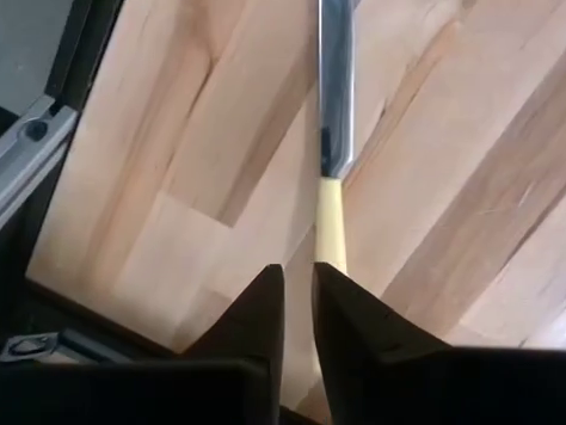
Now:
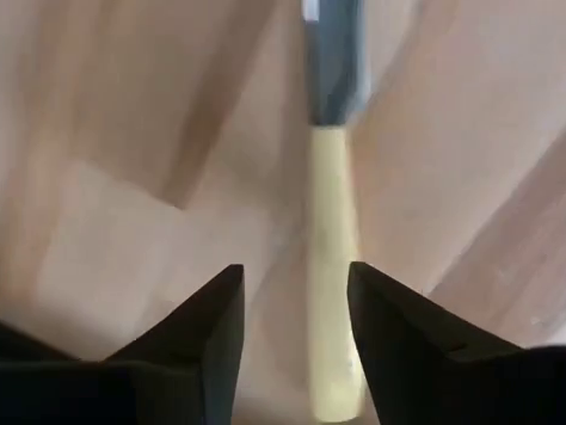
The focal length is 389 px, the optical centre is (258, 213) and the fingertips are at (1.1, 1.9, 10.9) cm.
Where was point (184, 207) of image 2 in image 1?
[233, 225]
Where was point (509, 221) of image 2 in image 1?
[437, 237]
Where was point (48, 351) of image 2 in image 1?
[120, 331]
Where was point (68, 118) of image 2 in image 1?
[159, 165]
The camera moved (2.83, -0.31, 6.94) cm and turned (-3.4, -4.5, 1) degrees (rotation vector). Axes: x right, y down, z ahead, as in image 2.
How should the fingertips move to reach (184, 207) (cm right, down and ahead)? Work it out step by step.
Match in image 1: (233, 225)
Lens distortion: small
With the camera's turn undone = (233, 225) rotated by (3.4, 4.5, -1) degrees = (264, 202)
Parallax in x = 264 - 184 = 80 px
Pixels from centre = 264 - 258 = 6 px
Depth = (focal length × move right - pixels from centre × move ahead) / parallax = (389 × 2.83 - 6 × 6.94) / 80 = (1100.87 - 41.64) / 80 = 1059.23 / 80 = 13.2 cm
Right of the camera = (x - centre x) × depth / focal length = (184 - 258) × 13.2 / 389 = -2.5 cm
Down from the camera = (y - centre y) × depth / focal length = (207 - 213) × 13.2 / 389 = -0.2 cm
From the fingertips = (right, down, depth) - fingertips = (-2.5, -0.2, 13.2) - (1.1, 1.9, 10.9) = (-3.6, -2.1, 2.3) cm
Between the fingers? no
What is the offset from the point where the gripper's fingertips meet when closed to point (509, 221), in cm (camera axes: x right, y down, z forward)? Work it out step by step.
Match in image 1: (437, 237)
Lens distortion: small
With the camera's turn undone = (437, 237) rotated by (3.4, 4.5, -1) degrees = (475, 211)
Parallax in x = 475 - 509 = -34 px
Pixels from centre = 475 - 258 = 217 px
Depth = (focal length × move right - pixels from centre × move ahead) / parallax = (389 × 2.83 - 217 × 6.94) / (-34) = (1100.87 - 1505.98) / (-34) = -405.11 / (-34) = 11.9 cm
Right of the camera = (x - centre x) × depth / focal length = (509 - 258) × 11.9 / 389 = 7.7 cm
Down from the camera = (y - centre y) × depth / focal length = (221 - 213) × 11.9 / 389 = 0.2 cm
From the fingertips = (right, down, depth) - fingertips = (7.7, 0.2, 11.9) - (1.1, 1.9, 10.9) = (6.6, -1.7, 1.0) cm
Between the fingers? no
